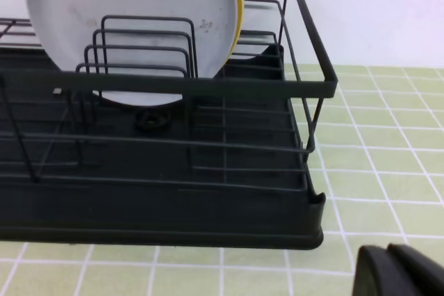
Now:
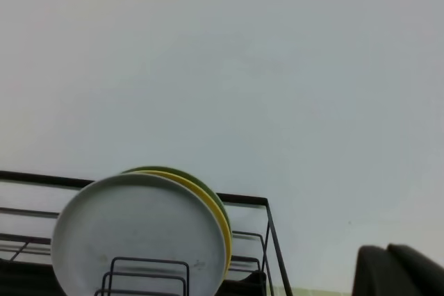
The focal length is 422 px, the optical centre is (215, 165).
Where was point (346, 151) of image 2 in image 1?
out of view
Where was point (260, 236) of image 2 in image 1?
[277, 2]
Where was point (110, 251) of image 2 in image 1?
[97, 13]
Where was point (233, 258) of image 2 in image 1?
[245, 32]
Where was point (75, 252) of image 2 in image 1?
[57, 14]
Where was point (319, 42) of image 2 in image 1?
out of view
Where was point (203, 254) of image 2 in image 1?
[209, 11]
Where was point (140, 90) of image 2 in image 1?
out of view
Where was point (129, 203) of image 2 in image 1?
out of view
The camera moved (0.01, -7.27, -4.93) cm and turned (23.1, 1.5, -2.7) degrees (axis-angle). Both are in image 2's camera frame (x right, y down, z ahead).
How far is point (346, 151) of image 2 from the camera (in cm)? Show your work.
In image 1: out of view, so can't triangulate
Depth by eye ≈ 51.8 cm
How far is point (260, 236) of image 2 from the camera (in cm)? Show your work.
In image 1: (277, 2)
Lens distortion: small
Corrected for the turn = (277, 2) rotated by (-23.1, -1.5, 2.7) degrees = (265, 182)
Parallax in y = 182 − 236 = -54 px
Pixels from centre = 182 − 165 = 17 px
Depth = (focal length × move down − pixels from centre × move ahead) / parallax = (422 × (-7.27) − 17 × (-4.93)) / (-54) = (-3067.94 − (-83.81)) / (-54) = -2984.13 / (-54) = 55.3 cm
